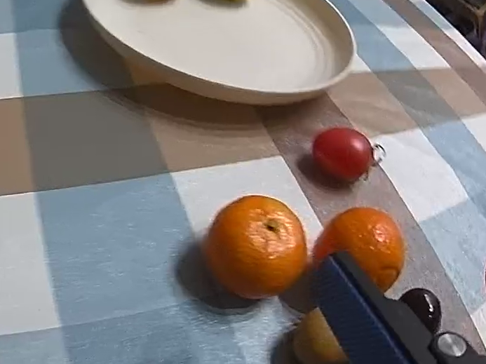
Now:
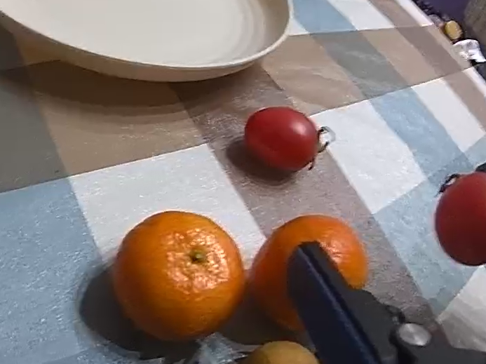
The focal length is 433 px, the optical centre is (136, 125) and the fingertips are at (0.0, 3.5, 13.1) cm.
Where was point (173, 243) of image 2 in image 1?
[254, 214]
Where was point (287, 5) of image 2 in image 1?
[352, 45]
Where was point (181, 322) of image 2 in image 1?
[257, 276]
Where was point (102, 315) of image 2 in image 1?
[193, 278]
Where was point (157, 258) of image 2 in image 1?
[242, 224]
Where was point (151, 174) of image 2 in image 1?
[235, 175]
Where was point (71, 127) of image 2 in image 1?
[173, 135]
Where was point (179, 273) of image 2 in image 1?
[258, 236]
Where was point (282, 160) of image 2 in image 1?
[342, 171]
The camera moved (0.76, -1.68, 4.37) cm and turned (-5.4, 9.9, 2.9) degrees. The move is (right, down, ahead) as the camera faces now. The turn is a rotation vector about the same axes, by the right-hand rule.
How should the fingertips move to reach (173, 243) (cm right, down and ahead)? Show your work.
In image 1: (254, 214)
Lens distortion: small
Corrected for the turn = (254, 214) rotated by (5.4, -9.9, -2.9) degrees = (179, 166)
Shift in y = 166 - 243 = -77 px
Pixels from centre = 166 - 125 = 41 px
Depth = (focal length · move down - pixels from centre · move ahead) / shift = (433 · (-1.68) - 41 · 4.37) / (-77) = (-727.44 - 179.17) / (-77) = -906.61 / (-77) = 11.8 cm
Right of the camera = (x - centre x) · depth / focal length = (173 - 136) · 11.8 / 433 = 1.0 cm
Down from the camera = (y - centre y) · depth / focal length = (243 - 125) · 11.8 / 433 = 3.2 cm
From the fingertips = (right, down, depth) - fingertips = (1.0, 3.2, 11.8) - (0.0, 3.5, 13.1) = (1.0, -0.3, -1.3) cm
Would closing now pinch that exact spot? yes
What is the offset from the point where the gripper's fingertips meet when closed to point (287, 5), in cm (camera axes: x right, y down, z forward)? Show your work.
In image 1: (352, 45)
Lens distortion: too large to triangulate
Estimated depth ≈ 24.7 cm
Right of the camera ≈ 9.3 cm
Down from the camera ≈ -7.4 cm
From the fingertips = (right, down, depth) - fingertips = (9.3, -7.4, 24.7) - (0.0, 3.5, 13.1) = (9.3, -10.9, 11.6) cm
Would closing now pinch that exact spot? no
